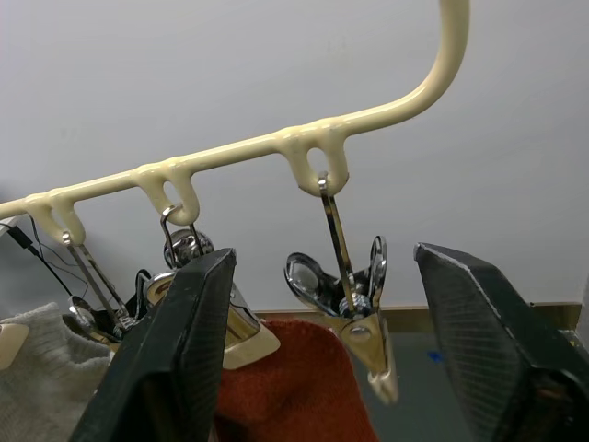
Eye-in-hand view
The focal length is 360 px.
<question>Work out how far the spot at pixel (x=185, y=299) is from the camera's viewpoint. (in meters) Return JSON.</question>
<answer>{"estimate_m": 0.072}</answer>
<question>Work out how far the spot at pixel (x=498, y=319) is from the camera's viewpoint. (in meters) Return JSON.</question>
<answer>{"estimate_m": 0.065}</answer>
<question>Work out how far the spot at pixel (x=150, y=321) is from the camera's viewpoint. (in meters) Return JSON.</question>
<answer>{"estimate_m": 0.068}</answer>
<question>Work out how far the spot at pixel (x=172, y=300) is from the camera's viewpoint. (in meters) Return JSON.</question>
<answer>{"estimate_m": 0.072}</answer>
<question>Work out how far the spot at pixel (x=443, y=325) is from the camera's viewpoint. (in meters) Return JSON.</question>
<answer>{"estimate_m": 0.091}</answer>
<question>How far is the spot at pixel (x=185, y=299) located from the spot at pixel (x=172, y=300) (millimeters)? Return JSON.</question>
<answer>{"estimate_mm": 3}</answer>
